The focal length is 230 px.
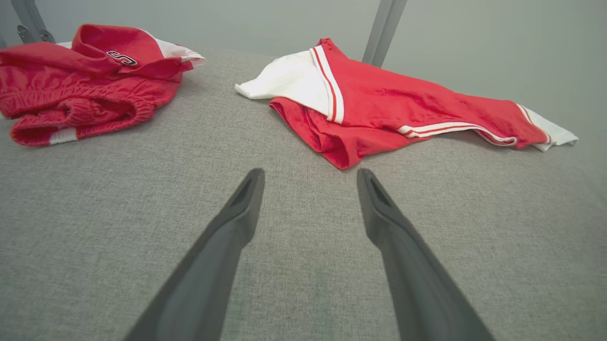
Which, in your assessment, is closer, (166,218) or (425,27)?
(166,218)

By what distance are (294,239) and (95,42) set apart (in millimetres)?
248

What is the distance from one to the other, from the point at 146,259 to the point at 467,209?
0.803 feet

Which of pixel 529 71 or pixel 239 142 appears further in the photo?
pixel 529 71

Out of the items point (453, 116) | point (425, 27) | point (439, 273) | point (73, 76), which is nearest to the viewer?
point (439, 273)

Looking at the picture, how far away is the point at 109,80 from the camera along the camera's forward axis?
0.21 meters

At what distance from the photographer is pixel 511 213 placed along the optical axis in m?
0.20

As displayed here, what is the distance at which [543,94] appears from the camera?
0.72 meters

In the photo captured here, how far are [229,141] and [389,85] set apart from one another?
19.8 centimetres

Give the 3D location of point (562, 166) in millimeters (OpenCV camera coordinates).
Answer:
(322, 3, 271)

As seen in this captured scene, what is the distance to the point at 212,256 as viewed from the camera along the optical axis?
6.7 cm

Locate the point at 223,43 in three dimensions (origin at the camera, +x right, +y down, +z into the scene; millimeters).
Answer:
(-227, -345, 655)

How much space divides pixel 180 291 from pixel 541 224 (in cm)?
28.4

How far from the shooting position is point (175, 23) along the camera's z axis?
0.61 m

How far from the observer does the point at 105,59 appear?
0.646ft

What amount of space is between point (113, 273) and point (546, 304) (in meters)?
0.28

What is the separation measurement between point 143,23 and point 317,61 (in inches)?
24.00

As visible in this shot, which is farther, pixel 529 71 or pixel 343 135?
pixel 529 71

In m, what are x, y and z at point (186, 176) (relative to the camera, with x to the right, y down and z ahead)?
(-0.089, 0.010, 0.176)

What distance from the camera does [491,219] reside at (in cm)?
19.3

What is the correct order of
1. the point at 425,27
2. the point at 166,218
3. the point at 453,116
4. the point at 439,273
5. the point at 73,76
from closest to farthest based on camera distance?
the point at 439,273 → the point at 166,218 → the point at 73,76 → the point at 453,116 → the point at 425,27

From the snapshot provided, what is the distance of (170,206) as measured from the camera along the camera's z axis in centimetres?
15.9

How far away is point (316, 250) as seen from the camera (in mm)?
156
